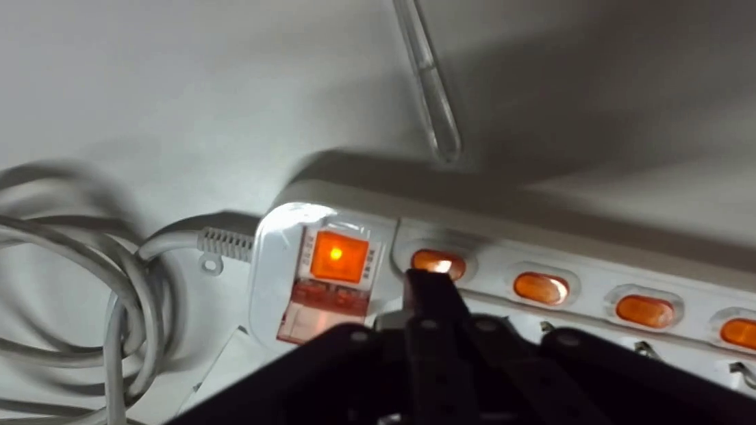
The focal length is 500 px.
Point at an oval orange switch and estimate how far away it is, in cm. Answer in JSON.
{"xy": [542, 288], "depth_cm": 20.2}
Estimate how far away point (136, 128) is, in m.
0.229
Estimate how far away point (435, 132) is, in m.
0.217
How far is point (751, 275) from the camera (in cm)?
22.3
